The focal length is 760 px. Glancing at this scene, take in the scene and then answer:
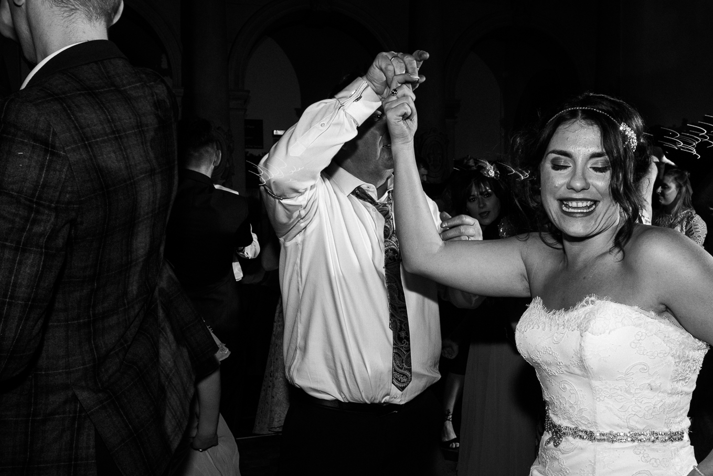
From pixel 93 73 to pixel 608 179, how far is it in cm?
104

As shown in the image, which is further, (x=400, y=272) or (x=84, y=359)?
(x=400, y=272)

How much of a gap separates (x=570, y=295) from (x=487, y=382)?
6.64ft

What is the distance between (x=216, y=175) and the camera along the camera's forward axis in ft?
26.2

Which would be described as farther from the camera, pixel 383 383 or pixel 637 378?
pixel 383 383

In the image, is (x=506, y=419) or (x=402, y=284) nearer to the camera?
(x=402, y=284)

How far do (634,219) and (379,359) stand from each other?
2.85 feet

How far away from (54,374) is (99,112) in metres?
0.46

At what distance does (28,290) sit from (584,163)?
1.10 meters

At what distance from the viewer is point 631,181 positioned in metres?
1.62

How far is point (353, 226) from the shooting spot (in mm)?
2303

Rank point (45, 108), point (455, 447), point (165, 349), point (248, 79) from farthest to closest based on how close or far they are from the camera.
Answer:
point (248, 79)
point (455, 447)
point (165, 349)
point (45, 108)

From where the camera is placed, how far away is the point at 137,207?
142cm

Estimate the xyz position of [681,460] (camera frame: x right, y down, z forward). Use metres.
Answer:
(0.68, 0.47, 1.53)

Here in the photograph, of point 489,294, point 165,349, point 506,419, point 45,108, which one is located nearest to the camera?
point 45,108

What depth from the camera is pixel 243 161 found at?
1043cm

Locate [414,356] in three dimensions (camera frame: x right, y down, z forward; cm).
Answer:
(17, 35, 222)

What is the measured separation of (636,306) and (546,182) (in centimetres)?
35

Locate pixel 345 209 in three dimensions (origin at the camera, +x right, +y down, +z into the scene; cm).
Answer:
(-3, -9, 233)

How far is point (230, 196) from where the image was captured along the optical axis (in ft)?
13.0

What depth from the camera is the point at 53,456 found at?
4.32 feet

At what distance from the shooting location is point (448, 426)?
15.8ft

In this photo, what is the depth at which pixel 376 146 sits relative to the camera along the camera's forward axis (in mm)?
2347
